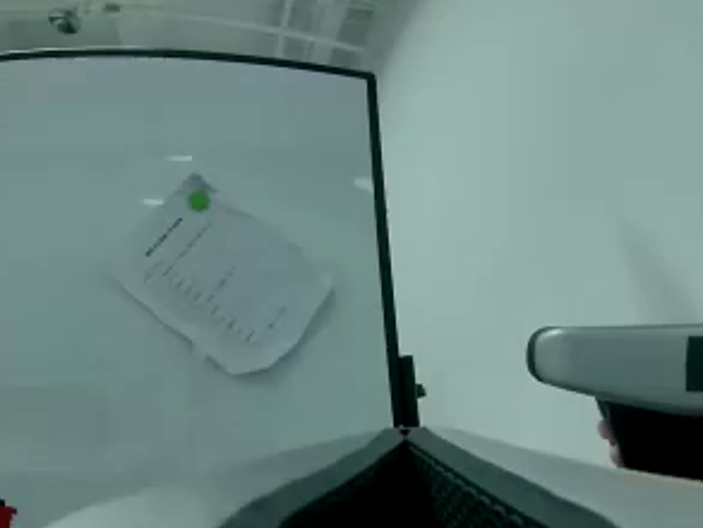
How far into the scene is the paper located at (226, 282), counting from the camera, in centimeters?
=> The range from the camera to the paper located at (226, 282) is 51 centimeters.
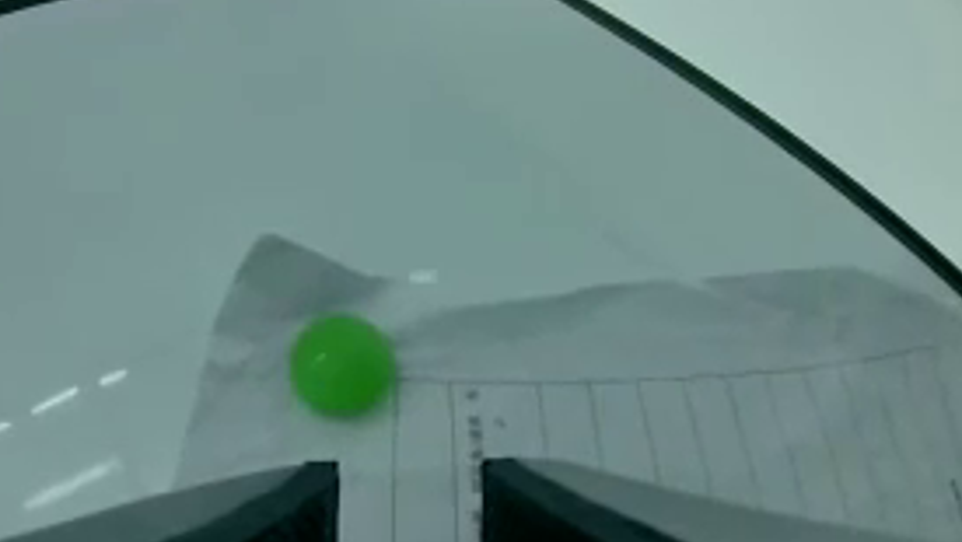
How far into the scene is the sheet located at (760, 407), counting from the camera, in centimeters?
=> The range from the camera to the sheet located at (760, 407) is 15 centimeters.
